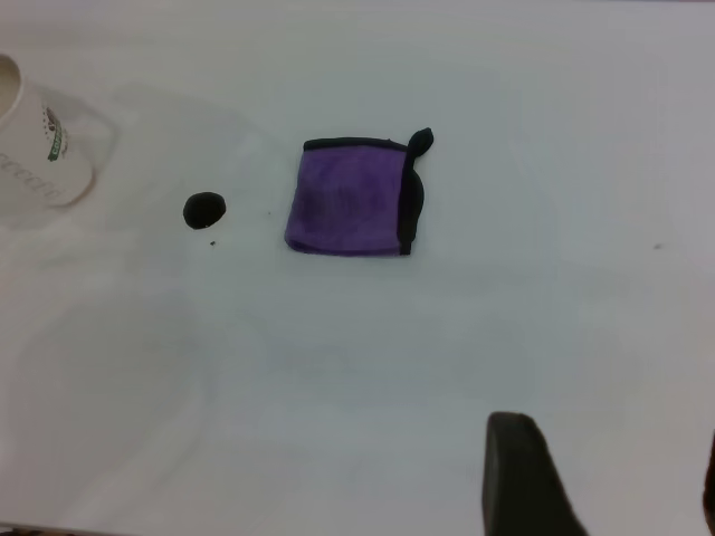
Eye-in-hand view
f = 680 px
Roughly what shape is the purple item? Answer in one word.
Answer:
Square
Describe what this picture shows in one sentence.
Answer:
A purple cloth with black edging lies on a white surface near a small black blob, with a white cup partly in view at the left and dark gripper fingers at the lower right.
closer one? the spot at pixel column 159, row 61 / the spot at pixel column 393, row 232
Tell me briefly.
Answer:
Should be the spot at pixel column 393, row 232.
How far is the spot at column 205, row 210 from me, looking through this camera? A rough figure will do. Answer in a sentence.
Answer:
The spot at column 205, row 210 sits about 61 cm away.
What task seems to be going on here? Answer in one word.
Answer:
Cleaning
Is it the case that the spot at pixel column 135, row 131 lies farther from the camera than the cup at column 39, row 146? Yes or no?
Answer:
yes
